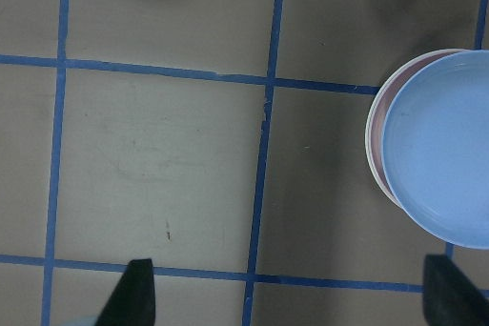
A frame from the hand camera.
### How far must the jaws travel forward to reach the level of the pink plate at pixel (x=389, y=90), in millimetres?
Approximately 341 mm.

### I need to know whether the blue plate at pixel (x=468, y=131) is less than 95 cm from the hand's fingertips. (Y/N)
Y.

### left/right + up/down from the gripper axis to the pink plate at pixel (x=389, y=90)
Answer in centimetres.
The gripper should go 13.9 cm right and 4.0 cm up.

